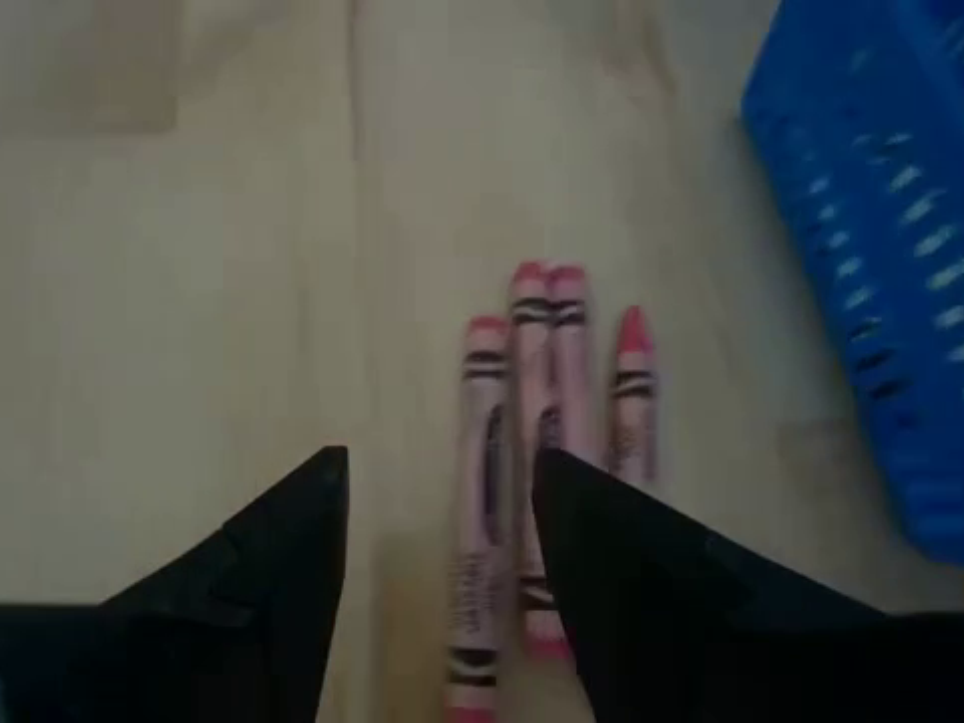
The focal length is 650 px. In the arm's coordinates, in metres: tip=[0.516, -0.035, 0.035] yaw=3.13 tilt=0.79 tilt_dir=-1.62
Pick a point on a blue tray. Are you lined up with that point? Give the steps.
Blue tray: at (894, 302)
Where the gripper would land if lowered straight down: (432, 518)
Error right in the image ≈ 0.095 m
Error up in the image ≈ 0.038 m
Image right, in the arm's axes = (cos(yaw), sin(yaw)) = (cos(3.13), sin(3.13)) = (-1.000, 0.012)
Image up, in the arm's axes = (-sin(yaw), cos(yaw)) = (-0.012, -1.000)
Move = error right × image right + error up × image up = 0.095 × (-1.000, 0.012) + 0.038 × (-0.012, -1.000) = (-0.095, -0.037) m
Target = tip + move = (0.516, -0.035) + (-0.095, -0.037) = (0.421, -0.072) m
Length of the move = √((-0.095)² + (-0.037)²) = 0.102 m
Lined up (within 0.02 m)? 0.102 ≥ 0.02, so no
